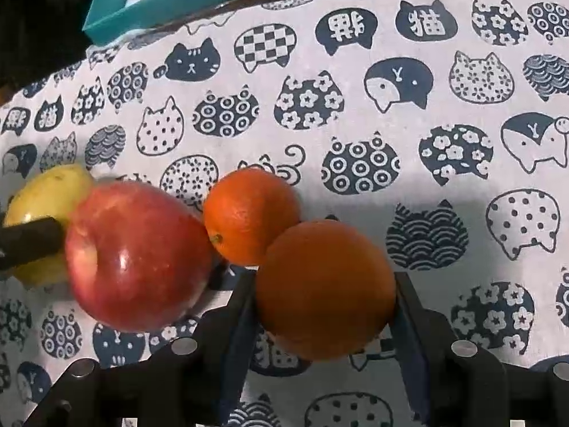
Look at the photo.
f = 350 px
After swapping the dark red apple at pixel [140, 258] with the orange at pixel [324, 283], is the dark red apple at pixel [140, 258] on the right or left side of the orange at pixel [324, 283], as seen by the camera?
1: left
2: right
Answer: 2
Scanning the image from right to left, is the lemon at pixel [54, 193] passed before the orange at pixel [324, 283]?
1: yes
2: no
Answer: 2
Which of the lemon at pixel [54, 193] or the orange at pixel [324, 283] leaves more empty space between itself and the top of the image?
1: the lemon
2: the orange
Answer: 2
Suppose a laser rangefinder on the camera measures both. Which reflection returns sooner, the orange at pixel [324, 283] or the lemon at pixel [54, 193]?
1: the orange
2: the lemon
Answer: 1
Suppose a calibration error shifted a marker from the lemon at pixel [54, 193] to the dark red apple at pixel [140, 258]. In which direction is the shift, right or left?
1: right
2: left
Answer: 1
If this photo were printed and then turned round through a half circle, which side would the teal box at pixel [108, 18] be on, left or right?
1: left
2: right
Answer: 2
